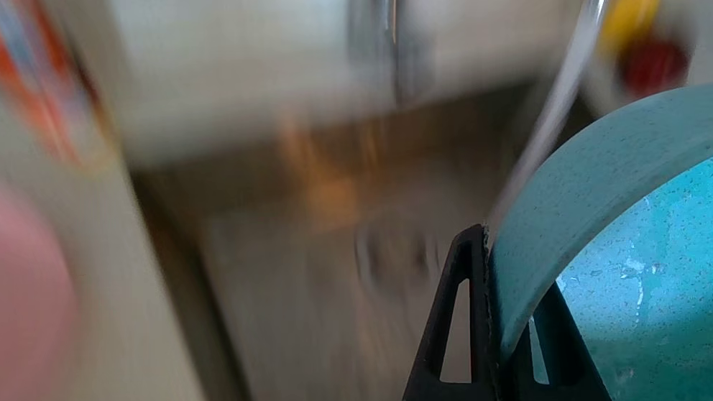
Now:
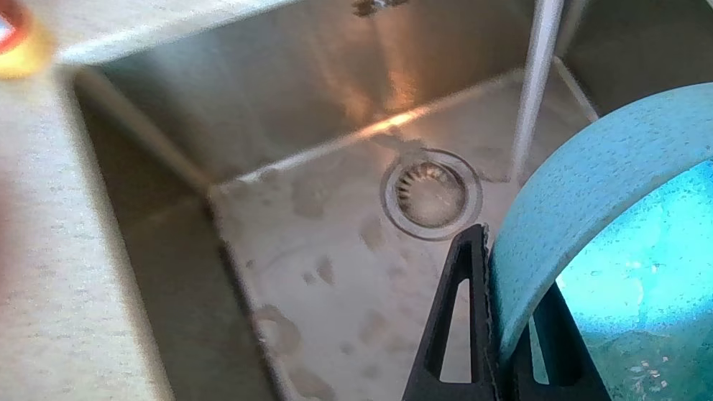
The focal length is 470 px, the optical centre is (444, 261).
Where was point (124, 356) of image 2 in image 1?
[186, 381]
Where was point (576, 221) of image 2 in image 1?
on the gripper
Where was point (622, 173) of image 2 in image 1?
on the gripper
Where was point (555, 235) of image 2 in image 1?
on the gripper
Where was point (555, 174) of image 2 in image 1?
on the gripper
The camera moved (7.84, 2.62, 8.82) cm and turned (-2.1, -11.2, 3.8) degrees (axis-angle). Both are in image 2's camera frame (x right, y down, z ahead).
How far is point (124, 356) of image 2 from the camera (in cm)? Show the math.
Match in image 1: (186, 381)
Lens distortion: small
Corrected for the turn = (186, 381) rotated by (2.1, 11.2, -3.8) degrees = (304, 367)
Shift in x = 304 - 124 = 180 px
Pixels from centre = 304 - 444 = -140 px
Depth = (focal length * move right - pixels from centre * move ahead) / shift = (470 * 7.84 - (-140) * 8.82) / 180 = (3684.8 - (-1234.8)) / 180 = 4919.6 / 180 = 27.3 cm
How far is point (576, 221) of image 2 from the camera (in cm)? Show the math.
Match in image 1: it moves with the camera, so can't triangulate
Estimated depth: about 8.4 cm
